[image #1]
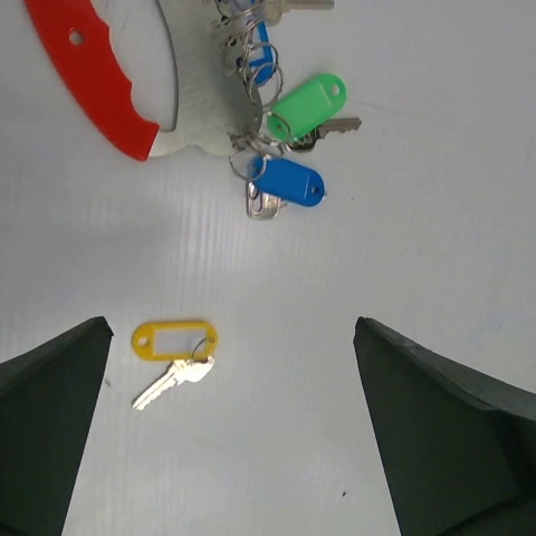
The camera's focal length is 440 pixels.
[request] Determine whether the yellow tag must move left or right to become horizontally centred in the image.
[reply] right
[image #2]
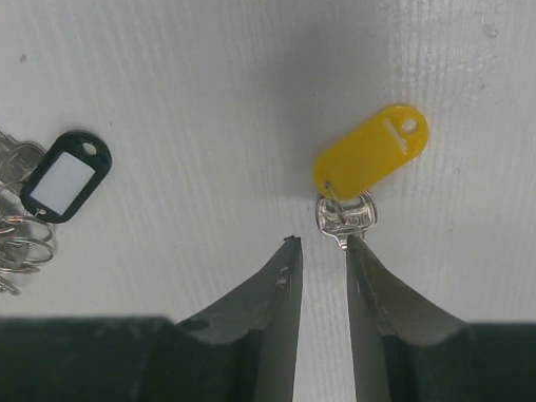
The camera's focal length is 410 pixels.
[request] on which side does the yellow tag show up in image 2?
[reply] right
